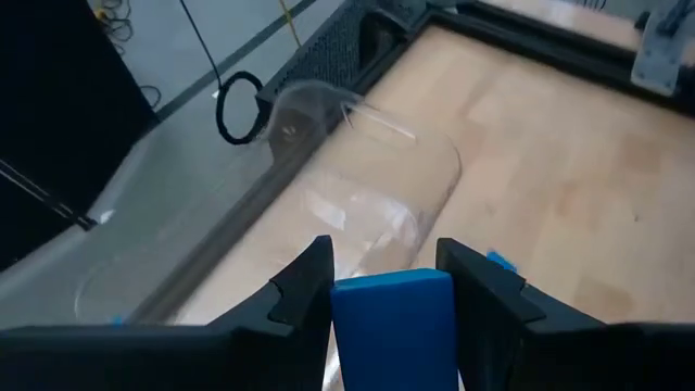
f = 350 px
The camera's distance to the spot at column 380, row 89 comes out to 46.3 cm.
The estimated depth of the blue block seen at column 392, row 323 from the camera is 8.5 cm.
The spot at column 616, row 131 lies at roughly 42.6 cm from the camera.
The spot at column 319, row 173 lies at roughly 39.2 cm from the camera.
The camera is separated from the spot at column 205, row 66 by 173.6 cm.
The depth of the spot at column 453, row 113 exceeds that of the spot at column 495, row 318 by 37.3 cm.
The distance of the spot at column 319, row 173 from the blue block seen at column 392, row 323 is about 31.6 cm.
